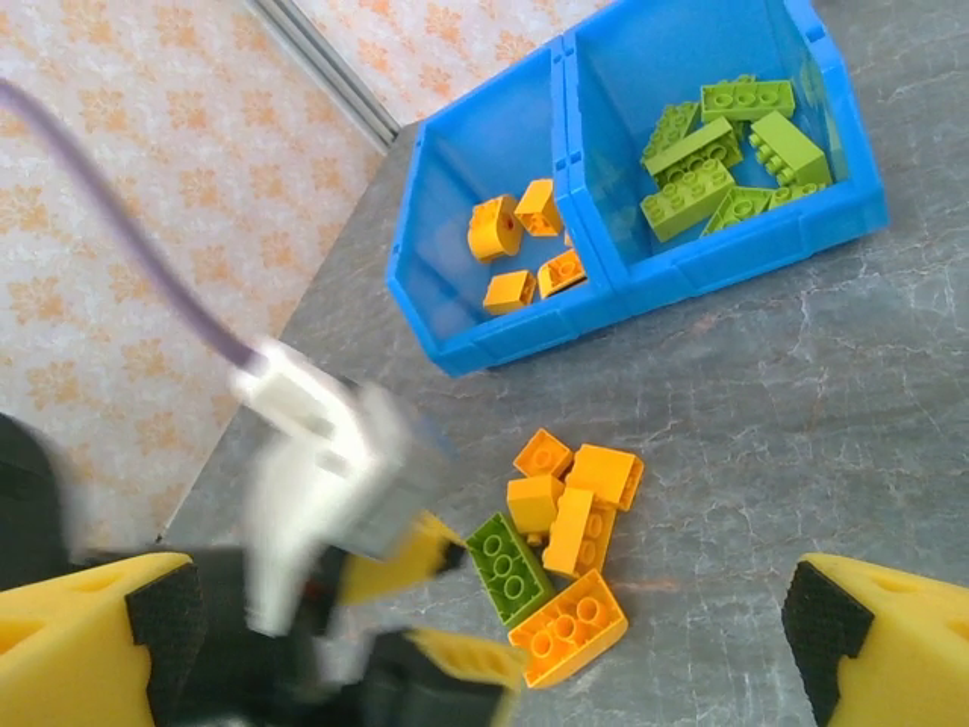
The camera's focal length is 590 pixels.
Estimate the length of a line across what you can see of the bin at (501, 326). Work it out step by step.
True span ≈ 30.7 cm
Edges: (393, 241), (850, 81)
Span in the image = √((850 - 393)² + (241 - 81)²) = 484 px
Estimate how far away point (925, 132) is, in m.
0.37
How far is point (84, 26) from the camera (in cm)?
64.4
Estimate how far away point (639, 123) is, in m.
0.51
